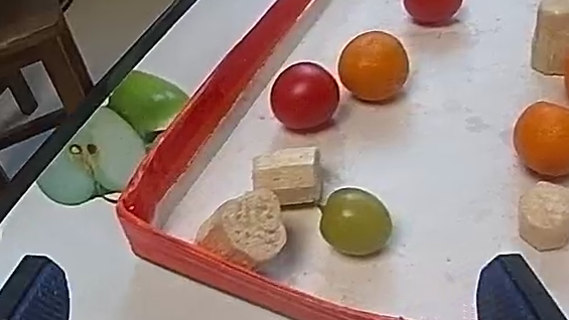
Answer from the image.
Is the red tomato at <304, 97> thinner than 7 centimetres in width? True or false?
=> true
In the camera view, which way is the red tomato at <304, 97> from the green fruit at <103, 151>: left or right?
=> right
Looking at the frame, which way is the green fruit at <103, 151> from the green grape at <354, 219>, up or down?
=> up
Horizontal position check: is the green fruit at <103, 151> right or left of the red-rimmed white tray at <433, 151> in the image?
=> left
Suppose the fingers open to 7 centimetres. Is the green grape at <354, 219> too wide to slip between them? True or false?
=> false
